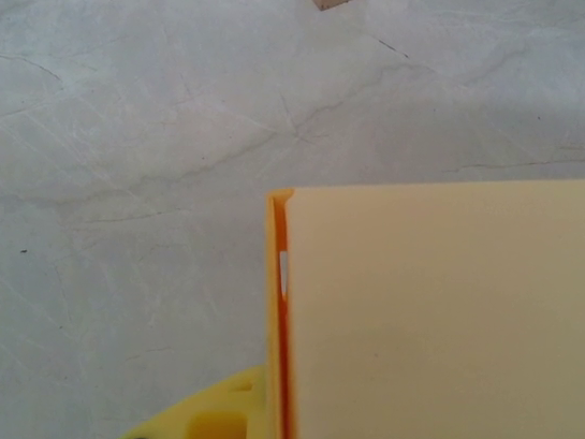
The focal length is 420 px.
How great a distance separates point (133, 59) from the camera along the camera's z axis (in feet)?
0.69

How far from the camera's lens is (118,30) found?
0.710 ft

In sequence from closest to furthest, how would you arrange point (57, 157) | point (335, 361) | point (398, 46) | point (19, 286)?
1. point (335, 361)
2. point (19, 286)
3. point (57, 157)
4. point (398, 46)

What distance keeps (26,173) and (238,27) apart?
0.404 ft

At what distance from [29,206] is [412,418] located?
18.8 centimetres

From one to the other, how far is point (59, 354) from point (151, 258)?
0.05m

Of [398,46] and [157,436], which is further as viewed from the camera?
[398,46]

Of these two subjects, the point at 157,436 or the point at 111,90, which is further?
the point at 111,90

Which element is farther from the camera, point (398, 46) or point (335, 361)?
point (398, 46)

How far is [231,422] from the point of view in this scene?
0.223 feet

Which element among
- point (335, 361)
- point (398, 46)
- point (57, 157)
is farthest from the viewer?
point (398, 46)

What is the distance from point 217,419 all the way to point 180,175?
134 mm

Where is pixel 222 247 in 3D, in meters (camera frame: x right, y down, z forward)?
(-0.029, 0.012, 0.173)

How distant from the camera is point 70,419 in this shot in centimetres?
14.9

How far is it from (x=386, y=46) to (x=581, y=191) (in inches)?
6.94

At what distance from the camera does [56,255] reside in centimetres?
17.2

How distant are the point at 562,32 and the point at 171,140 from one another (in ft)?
0.66

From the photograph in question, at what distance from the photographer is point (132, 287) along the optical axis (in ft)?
0.55

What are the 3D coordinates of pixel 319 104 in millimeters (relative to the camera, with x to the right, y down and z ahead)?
(13, -54, 199)

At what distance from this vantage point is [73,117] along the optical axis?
19.7cm

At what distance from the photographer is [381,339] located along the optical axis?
0.155 feet

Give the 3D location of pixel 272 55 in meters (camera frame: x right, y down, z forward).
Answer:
(-0.010, -0.081, 0.209)

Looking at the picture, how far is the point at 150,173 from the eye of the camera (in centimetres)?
18.6
